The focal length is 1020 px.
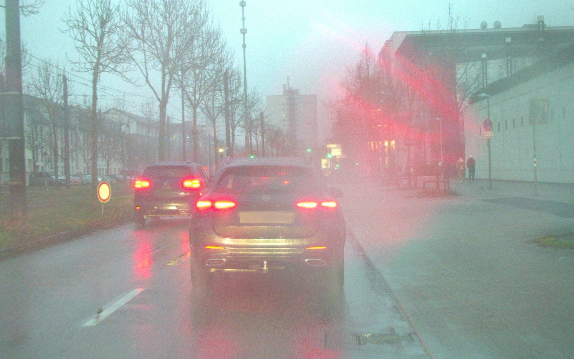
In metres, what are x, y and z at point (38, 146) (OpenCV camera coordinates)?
(-5.05, -0.61, 20.98)

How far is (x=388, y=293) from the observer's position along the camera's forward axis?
11.5 metres

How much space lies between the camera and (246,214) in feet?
37.6

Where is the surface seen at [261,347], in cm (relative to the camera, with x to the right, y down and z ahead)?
(-26, 187, 1127)

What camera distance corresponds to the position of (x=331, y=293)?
11.4m

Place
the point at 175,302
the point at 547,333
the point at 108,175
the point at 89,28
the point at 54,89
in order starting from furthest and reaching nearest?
the point at 54,89, the point at 89,28, the point at 108,175, the point at 175,302, the point at 547,333

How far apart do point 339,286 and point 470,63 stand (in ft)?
108

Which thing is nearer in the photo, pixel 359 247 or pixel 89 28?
pixel 359 247

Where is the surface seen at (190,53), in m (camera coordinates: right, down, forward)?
(-3.98, -5.11, 42.97)

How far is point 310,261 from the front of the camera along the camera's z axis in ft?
37.3

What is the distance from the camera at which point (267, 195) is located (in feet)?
37.5

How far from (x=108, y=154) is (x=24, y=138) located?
774 centimetres

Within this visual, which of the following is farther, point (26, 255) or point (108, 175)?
point (108, 175)

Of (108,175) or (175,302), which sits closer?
(175,302)

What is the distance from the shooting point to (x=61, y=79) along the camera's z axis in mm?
69394

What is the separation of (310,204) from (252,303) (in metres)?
1.27

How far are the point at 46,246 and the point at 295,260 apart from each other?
29.3 feet

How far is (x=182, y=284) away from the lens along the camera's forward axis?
1131 centimetres

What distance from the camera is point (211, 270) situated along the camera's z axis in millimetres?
11356

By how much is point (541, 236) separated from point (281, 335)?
890cm

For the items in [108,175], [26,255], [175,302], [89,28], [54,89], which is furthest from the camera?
[54,89]

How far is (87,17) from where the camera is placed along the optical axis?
99.7 ft

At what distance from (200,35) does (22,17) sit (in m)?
21.1
